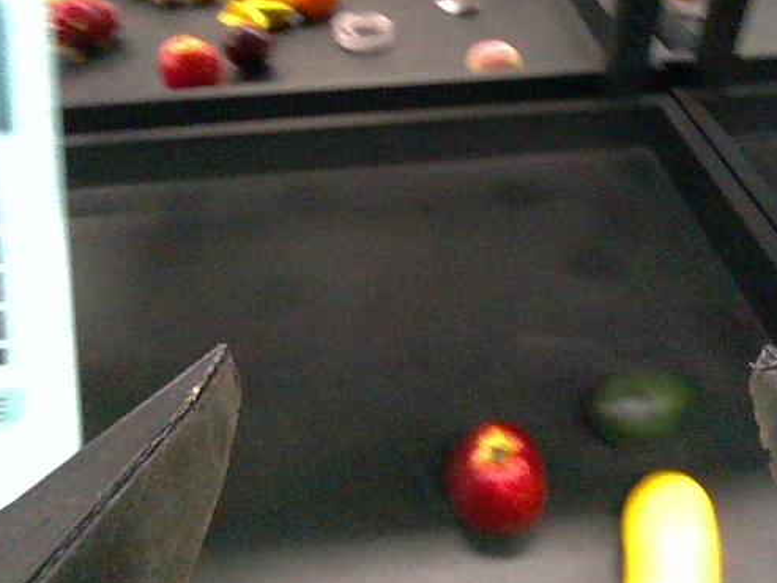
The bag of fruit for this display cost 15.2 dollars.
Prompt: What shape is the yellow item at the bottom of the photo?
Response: It looks elongated with a smooth, rounded top end.

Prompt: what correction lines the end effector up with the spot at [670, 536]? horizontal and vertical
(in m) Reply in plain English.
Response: Adjust 0.157m to the right and 0.334m down.

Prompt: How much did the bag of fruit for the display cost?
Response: The bag of fruit cost 15.2 dollars.

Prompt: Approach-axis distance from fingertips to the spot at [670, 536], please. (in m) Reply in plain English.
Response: Looks like 0.186m.

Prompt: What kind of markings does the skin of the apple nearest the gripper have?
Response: Its glossy skin has a small yellowish patch around the stem.

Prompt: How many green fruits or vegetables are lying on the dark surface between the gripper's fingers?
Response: Just one.

